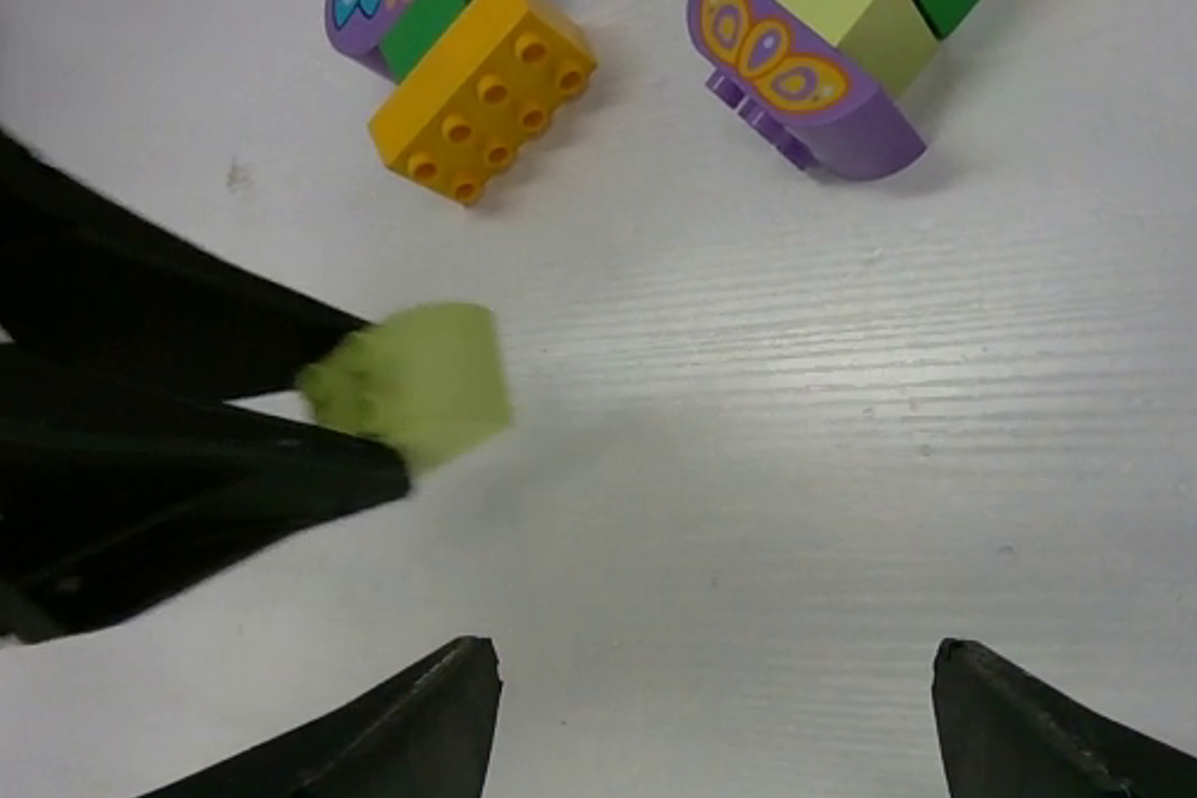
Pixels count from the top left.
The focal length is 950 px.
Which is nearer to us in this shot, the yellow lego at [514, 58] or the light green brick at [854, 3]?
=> light green brick
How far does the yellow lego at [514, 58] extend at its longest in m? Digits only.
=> 0.065
